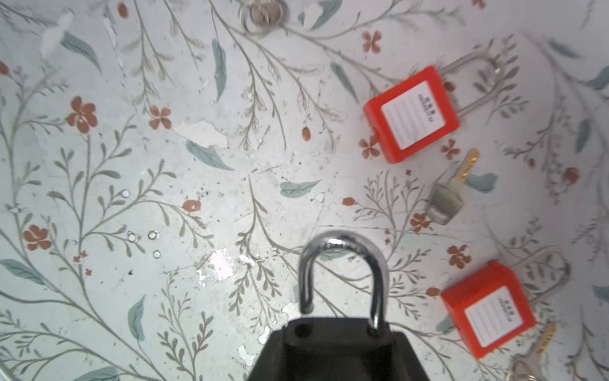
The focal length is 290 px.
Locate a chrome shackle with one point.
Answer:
(378,290)

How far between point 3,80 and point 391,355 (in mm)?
256

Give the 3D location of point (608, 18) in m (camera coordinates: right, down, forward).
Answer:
(0.204, -0.108, 0.165)

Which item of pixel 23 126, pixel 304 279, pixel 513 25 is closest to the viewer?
pixel 304 279

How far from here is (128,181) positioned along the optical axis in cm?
19.5

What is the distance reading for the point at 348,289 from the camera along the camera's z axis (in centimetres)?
19.3

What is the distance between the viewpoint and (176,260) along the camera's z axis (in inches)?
7.81

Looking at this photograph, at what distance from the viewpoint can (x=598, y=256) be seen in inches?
7.08

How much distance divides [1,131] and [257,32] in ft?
0.537

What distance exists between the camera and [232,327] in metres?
0.200

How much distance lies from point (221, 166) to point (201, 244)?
49mm

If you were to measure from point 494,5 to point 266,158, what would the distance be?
17.5cm

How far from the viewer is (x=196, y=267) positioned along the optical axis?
19.8cm

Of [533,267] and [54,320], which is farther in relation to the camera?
[54,320]

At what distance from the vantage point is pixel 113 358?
207mm

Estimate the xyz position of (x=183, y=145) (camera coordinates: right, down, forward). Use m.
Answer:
(-0.074, -0.027, 0.191)

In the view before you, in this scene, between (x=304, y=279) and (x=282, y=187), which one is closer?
(x=304, y=279)

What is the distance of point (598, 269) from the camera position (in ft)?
0.593
